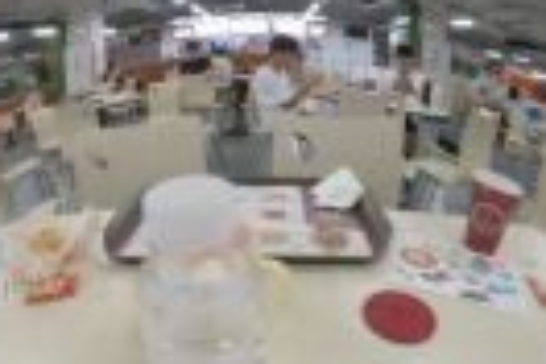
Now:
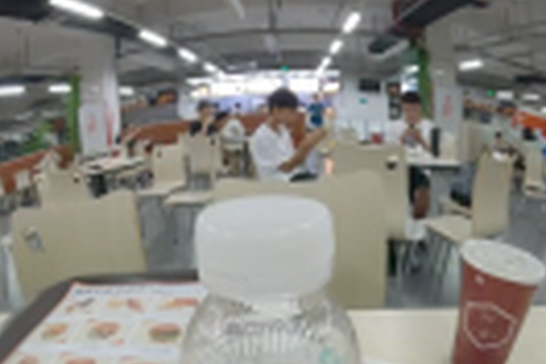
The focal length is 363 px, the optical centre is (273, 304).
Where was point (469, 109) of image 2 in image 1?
[456, 63]
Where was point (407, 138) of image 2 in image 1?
[399, 87]
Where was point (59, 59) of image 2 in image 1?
[45, 5]
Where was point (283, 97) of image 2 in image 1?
[285, 42]
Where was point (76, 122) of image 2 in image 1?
[61, 63]
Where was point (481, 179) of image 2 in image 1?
[470, 132]
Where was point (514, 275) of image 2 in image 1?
[507, 190]
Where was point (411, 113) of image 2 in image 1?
[403, 65]
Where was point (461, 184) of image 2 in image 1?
[447, 132]
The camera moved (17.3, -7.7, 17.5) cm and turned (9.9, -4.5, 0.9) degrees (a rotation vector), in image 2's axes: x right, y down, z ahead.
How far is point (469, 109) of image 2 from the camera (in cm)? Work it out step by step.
In image 1: (456, 63)
Lens distortion: too large to triangulate
Depth by eye ~ 554.0 cm
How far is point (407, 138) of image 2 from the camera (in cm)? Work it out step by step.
In image 1: (399, 87)
Lens distortion: too large to triangulate
Depth by eye ~ 252.7 cm
